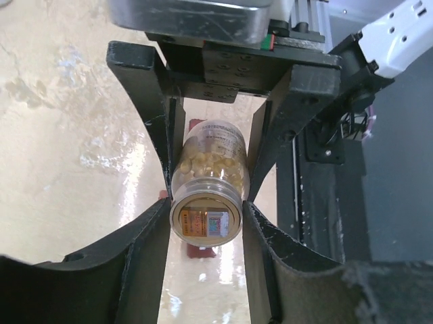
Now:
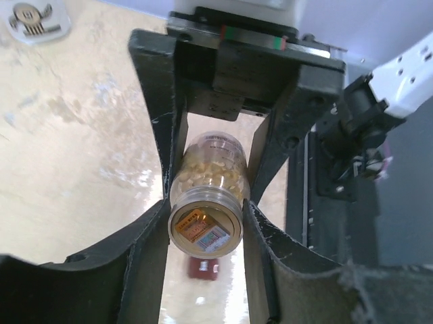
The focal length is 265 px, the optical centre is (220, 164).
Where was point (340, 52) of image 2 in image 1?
[321, 3]
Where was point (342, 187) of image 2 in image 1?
[330, 151]
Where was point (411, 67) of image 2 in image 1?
[404, 24]
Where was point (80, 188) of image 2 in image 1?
[62, 180]
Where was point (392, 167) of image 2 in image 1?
[377, 126]
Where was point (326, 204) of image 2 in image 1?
[315, 170]
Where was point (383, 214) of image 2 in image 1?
[369, 173]
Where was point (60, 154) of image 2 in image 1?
[33, 145]
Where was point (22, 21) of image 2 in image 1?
out of view
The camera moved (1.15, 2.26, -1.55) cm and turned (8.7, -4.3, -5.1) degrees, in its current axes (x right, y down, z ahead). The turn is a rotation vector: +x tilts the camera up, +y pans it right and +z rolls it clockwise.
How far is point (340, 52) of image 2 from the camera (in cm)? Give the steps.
Same point in image 1: (321, 3)
Lens distortion: small
Without the rotation = (321, 3) rotated by (-8.7, 4.3, 5.1) degrees = (348, 59)
Parallax in x = 348 - 340 = 8 px, too small to triangulate
Depth ≈ 62.3 cm
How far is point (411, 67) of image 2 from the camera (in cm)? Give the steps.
Same point in image 1: (404, 24)
Lens distortion: small
Without the rotation = (404, 24) rotated by (-8.7, 4.3, 5.1) degrees = (432, 83)
Parallax in x = 432 - 411 = 21 px
Pixels from centre = 432 - 220 = 212 px
Depth = (focal length · move right - pixels from centre · move ahead) / parallax = (265 · 1.15 - 212 · (-1.55)) / 21 = (304.75 - (-328.6)) / 21 = 633.35 / 21 = 30.2 cm
